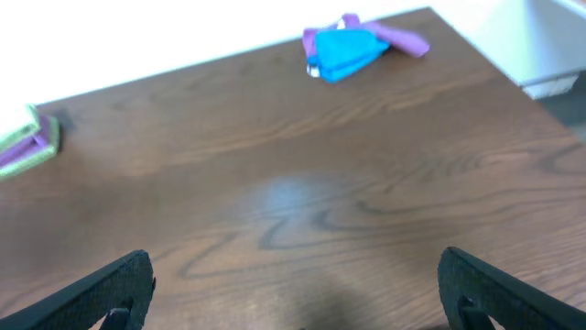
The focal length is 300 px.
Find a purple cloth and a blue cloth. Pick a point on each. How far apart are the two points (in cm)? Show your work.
Purple cloth: pixel (406, 40), depth ~ 67.8 cm
Blue cloth: pixel (349, 49), depth ~ 66.8 cm
Offset across the image ~ 13.5 cm
Depth offset = 67.8 - 66.8 = 1.0 cm
Total distance = sqrt(offset across the image**2 + depth offset**2) = sqrt(13.5**2 + 1.0**2) = 13.5 cm
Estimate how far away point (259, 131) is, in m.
0.63
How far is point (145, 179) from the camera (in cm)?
59.5
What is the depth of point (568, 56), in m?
1.10
